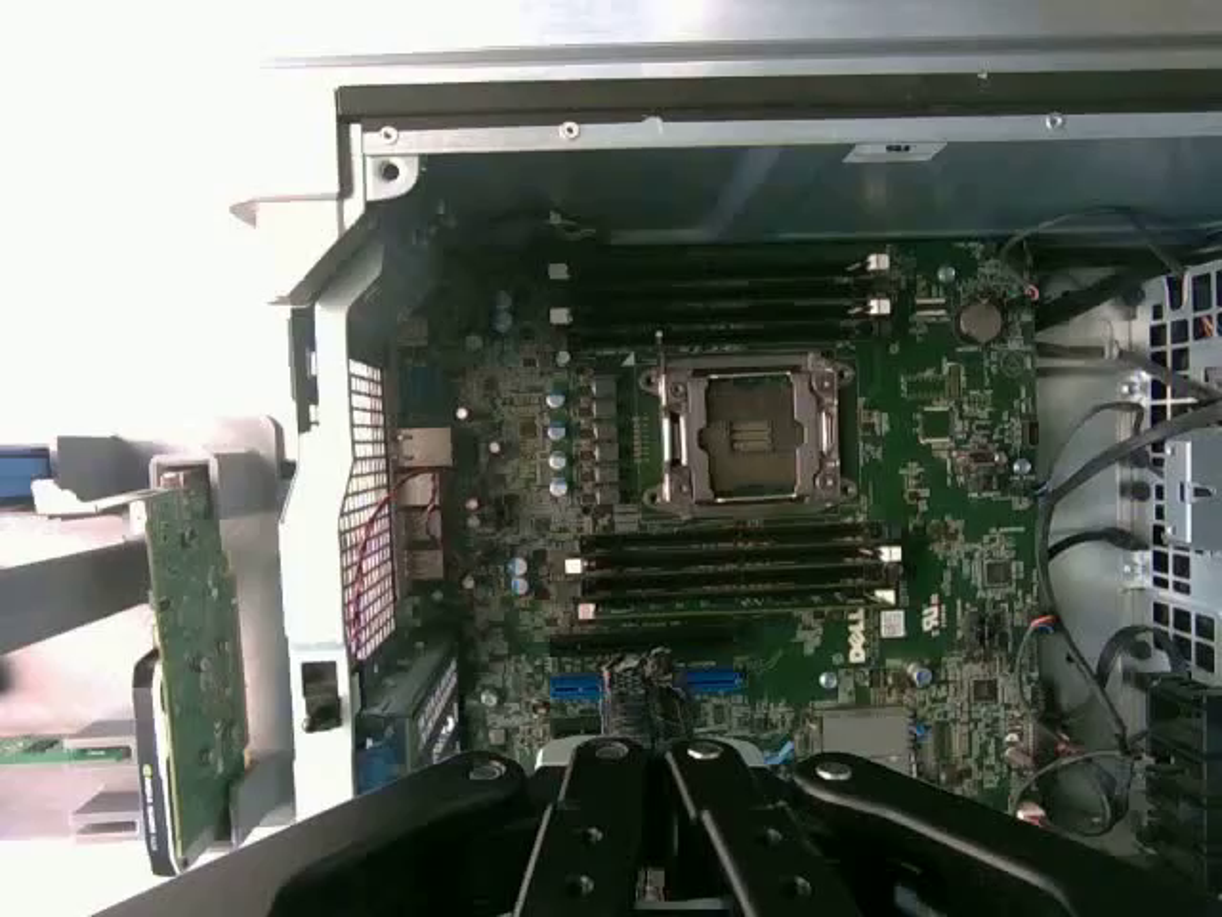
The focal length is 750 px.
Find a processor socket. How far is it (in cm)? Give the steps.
Location: (749, 421)
Endpoints: (663, 436), (837, 430)
Span in the image = √((837 - 663)² + (436 - 430)²) = 174 px
Actual span ≈ 8.3 cm
Distance from the camera = focal length · actual span / span in the image = 750 · 8.3 / 174 = 35.8 cm
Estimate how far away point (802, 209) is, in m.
0.309
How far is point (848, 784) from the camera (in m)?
0.099
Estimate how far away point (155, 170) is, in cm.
36.5
